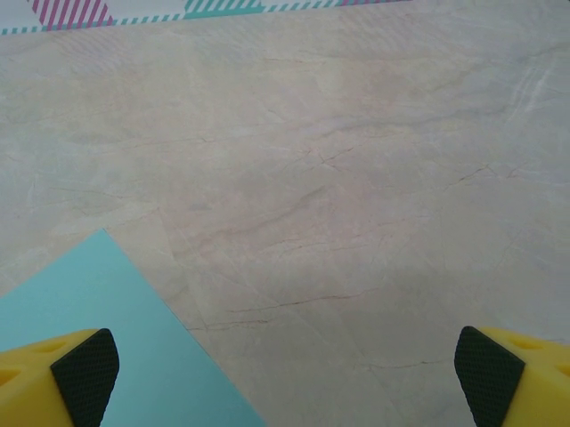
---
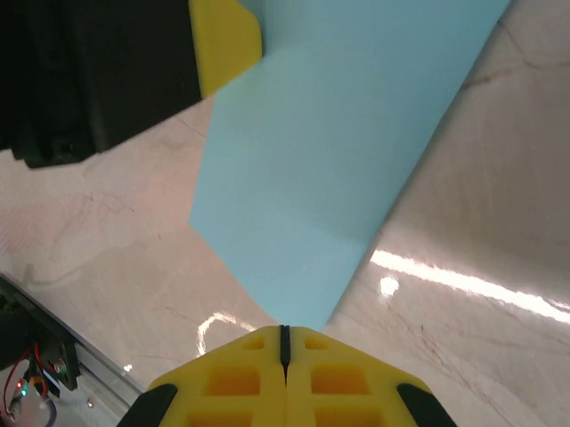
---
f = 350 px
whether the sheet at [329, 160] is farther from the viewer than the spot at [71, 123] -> Yes
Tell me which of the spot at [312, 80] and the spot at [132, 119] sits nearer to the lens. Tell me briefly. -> The spot at [132, 119] is in front.
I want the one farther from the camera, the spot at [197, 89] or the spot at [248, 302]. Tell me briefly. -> The spot at [248, 302] sits farther back.
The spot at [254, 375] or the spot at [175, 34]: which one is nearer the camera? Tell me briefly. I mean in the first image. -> Closer: the spot at [254, 375]
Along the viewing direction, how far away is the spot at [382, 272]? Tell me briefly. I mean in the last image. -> The depth is 13.1 centimeters.
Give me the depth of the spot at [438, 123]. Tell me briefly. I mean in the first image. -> About 23.8 centimeters.
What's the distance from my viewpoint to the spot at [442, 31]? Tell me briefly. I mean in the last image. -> 10.0 centimeters.
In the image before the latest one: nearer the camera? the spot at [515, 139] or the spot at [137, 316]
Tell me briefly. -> The spot at [137, 316] is closest.
